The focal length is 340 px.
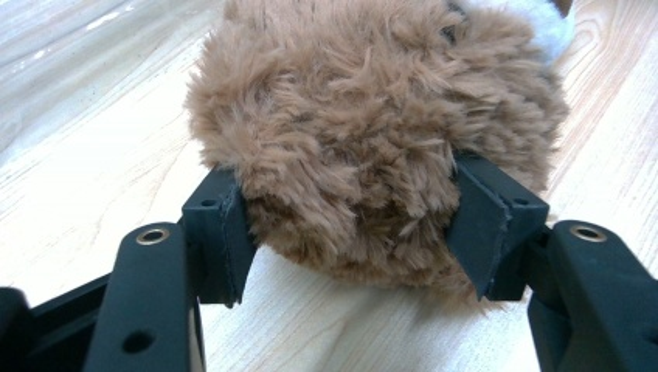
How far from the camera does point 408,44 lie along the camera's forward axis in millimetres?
90

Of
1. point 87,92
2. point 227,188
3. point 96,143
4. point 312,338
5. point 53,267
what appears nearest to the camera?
point 227,188

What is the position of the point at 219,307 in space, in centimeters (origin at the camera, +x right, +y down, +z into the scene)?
(-5.0, 5.6, 15.3)

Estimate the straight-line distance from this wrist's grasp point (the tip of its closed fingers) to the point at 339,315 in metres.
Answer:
0.075

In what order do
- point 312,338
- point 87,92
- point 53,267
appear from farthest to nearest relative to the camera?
point 87,92
point 53,267
point 312,338

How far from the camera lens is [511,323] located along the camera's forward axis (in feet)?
0.471

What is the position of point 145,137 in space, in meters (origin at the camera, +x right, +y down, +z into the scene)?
(-0.113, -0.030, 0.206)

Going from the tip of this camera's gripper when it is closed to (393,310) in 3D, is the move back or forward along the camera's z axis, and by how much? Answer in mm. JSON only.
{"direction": "forward", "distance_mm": 41}

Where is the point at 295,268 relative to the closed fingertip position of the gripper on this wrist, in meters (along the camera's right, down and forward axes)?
(-0.021, 0.044, 0.053)

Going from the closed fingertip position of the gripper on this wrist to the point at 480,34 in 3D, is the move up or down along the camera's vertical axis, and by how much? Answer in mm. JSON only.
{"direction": "up", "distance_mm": 37}

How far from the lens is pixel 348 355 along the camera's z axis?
0.462 feet

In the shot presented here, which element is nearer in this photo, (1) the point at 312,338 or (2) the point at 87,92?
(1) the point at 312,338

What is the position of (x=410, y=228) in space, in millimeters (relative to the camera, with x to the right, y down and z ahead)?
(23, 12, 94)

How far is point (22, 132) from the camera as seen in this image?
214 millimetres

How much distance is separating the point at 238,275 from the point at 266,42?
6.4cm

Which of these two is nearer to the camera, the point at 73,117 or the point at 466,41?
the point at 466,41

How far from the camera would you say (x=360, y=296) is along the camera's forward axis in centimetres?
15.3

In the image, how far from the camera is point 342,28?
0.093m

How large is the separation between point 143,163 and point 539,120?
0.197 m

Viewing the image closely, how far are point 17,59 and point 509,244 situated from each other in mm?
341

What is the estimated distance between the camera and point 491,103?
8.8 centimetres

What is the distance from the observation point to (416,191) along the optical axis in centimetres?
8.9

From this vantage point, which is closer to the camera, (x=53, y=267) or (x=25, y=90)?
(x=53, y=267)

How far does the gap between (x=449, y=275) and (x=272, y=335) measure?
0.083 metres

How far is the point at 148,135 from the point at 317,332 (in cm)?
15.5

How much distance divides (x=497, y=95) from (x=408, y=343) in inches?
4.17

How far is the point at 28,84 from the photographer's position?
23.6cm
